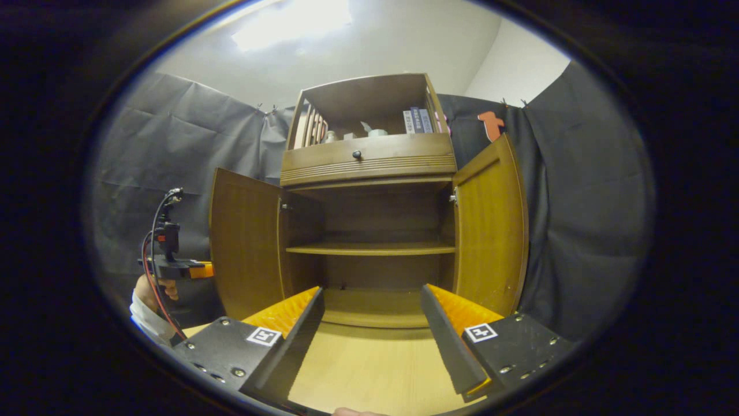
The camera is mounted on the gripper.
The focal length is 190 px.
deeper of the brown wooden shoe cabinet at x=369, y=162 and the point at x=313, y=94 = the point at x=313, y=94
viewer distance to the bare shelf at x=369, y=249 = 67 cm
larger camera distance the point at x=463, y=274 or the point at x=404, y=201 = the point at x=404, y=201
